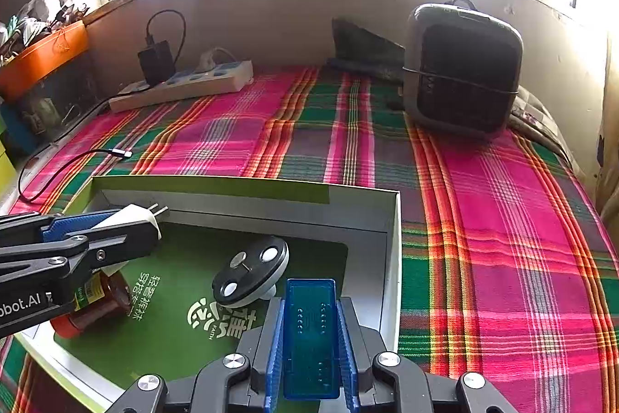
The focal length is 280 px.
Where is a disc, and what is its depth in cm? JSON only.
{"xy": [250, 277], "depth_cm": 13.2}
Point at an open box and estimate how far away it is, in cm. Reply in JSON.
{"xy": [394, 249], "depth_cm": 13.1}
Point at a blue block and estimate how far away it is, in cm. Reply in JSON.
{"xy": [311, 336], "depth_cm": 10.9}
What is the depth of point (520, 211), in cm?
18.2
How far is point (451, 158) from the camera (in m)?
0.225
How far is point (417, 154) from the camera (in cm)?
22.9
